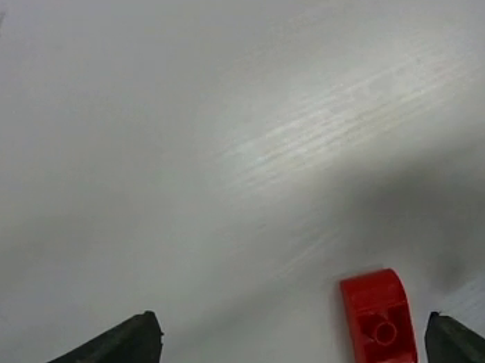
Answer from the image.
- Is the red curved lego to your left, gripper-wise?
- No.
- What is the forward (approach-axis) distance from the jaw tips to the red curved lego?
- Roughly 0.089 m.
